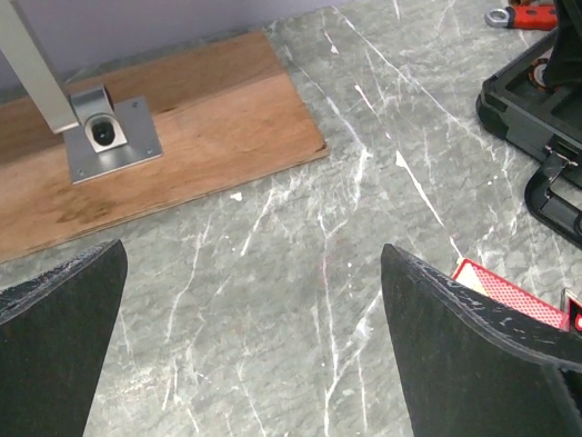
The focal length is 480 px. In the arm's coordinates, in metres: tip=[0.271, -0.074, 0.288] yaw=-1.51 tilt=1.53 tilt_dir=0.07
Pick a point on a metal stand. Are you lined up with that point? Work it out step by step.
Metal stand: pixel (110, 136)
Where the gripper would land, going straight down: (285, 432)
Gap right in the picture ≈ -0.180 m
Gap up in the picture ≈ 0.272 m
Picture right, in the arm's axes = (cos(yaw), sin(yaw)) = (cos(-1.51), sin(-1.51)) = (0.061, -0.998)
Picture up, in the arm's axes = (-sin(yaw), cos(yaw)) = (0.998, 0.061)
Move = gap right × picture right + gap up × picture up = -0.180 × (0.061, -0.998) + 0.272 × (0.998, 0.061) = (0.260, 0.196) m
Target = tip + move = (0.271, -0.074) + (0.260, 0.196) = (0.531, 0.122) m
Length of the move = √(0.260² + 0.196²) = 0.326 m
Lined up (within 0.02 m)? 0.326 ≥ 0.02, so no
